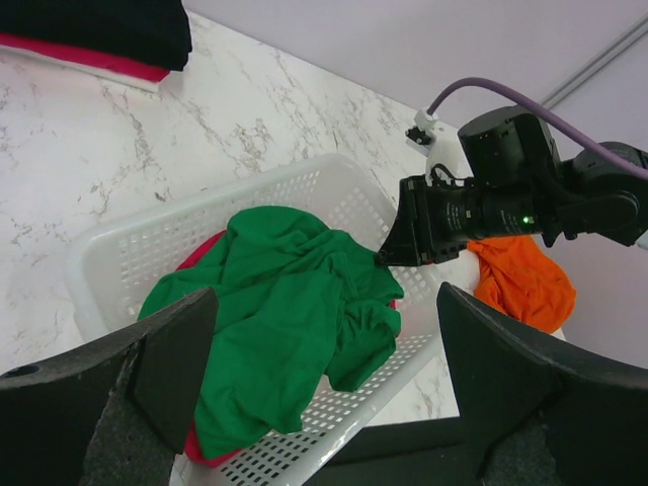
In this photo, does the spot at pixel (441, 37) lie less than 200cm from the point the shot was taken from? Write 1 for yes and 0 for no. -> 1
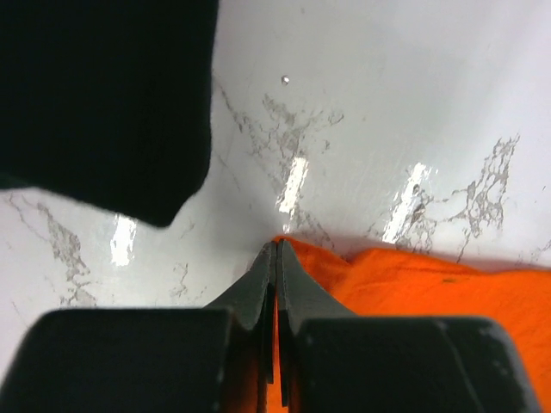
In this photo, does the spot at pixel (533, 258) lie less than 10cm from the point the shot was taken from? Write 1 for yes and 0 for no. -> 0
